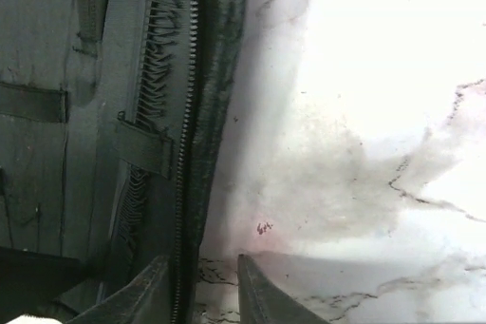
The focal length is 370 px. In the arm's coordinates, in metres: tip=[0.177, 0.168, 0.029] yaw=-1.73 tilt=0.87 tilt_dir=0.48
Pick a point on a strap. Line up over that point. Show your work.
Strap: pixel (45, 105)
Spot straight below the gripper: (230, 252)
Offset right in the image ≈ -0.090 m
Offset up in the image ≈ 0.064 m
Image right, in the arm's axes = (cos(yaw), sin(yaw)) = (cos(-1.73), sin(-1.73)) = (-0.159, -0.987)
Image up, in the arm's axes = (-sin(yaw), cos(yaw)) = (0.987, -0.159)
Move = offset right × image right + offset up × image up = -0.090 × (-0.159, -0.987) + 0.064 × (0.987, -0.159) = (0.077, 0.079) m
Goal = tip + move = (0.177, 0.168) + (0.077, 0.079) = (0.254, 0.247) m
Length of the move = √(0.077² + 0.079²) = 0.110 m
Already lined up (within 0.02 m)? 0.110 ≥ 0.02, so no
